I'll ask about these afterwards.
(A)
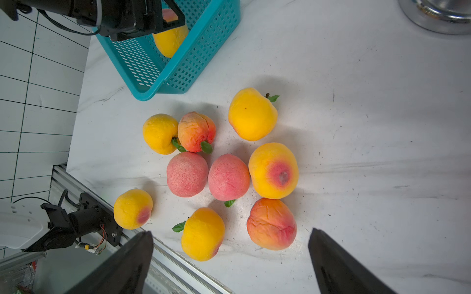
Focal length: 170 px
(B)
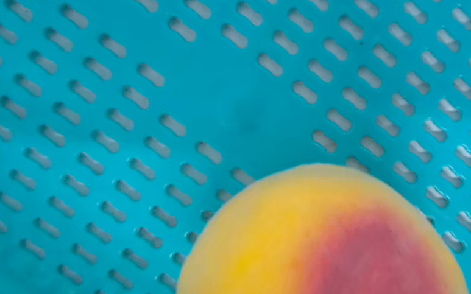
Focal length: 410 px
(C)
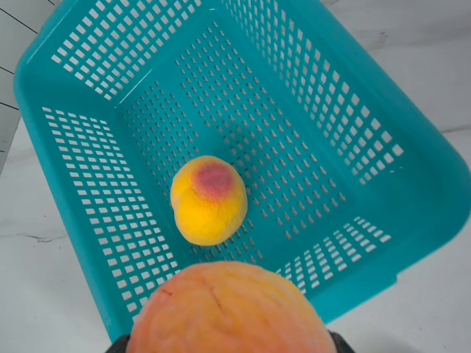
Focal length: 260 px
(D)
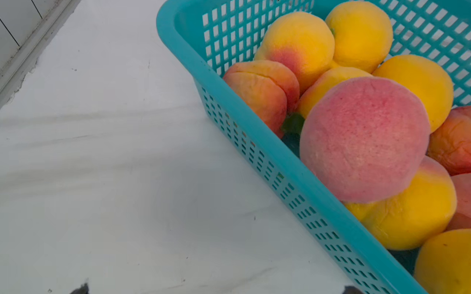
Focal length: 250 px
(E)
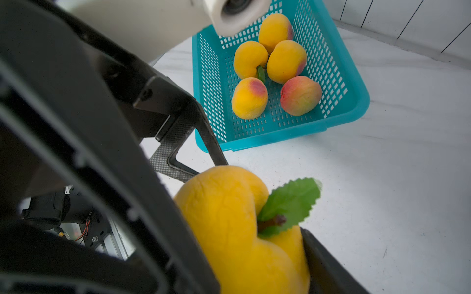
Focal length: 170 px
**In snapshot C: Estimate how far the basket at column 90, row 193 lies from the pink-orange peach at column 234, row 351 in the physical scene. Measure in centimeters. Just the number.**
25.0

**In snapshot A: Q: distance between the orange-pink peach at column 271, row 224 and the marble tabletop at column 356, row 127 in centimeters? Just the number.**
18.4

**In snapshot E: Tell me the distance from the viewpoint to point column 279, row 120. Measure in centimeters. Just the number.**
35.9

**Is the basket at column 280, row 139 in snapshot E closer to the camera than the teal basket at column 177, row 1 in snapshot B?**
no

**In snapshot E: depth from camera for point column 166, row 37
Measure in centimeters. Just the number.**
8.1

